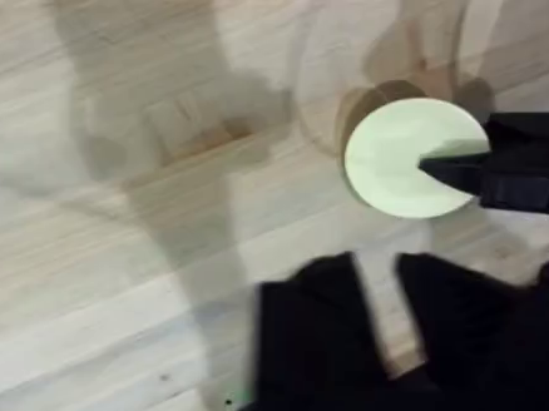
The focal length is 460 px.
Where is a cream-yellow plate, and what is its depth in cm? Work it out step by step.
Position in the image: (415, 129)
Edges: (394, 214), (434, 99)
Apparent size = sqrt((434 - 394)^2 + (214 - 99)^2) = 122 px
Actual size ≈ 10.7 cm
Depth = focal length * actual size / apparent size = 460 * 10.7 / 122 = 40.3 cm
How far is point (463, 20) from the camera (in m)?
0.39
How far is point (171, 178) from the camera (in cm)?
35.9
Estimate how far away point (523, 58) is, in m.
0.42
